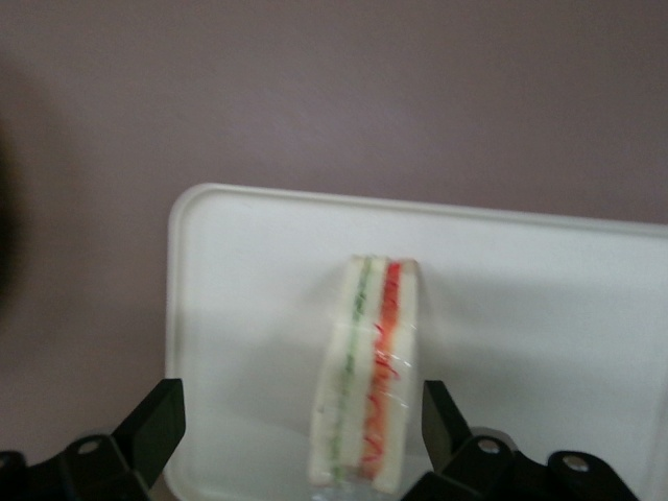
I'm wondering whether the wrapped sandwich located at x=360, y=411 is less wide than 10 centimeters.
yes
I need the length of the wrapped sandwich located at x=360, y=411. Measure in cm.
14.2 centimeters
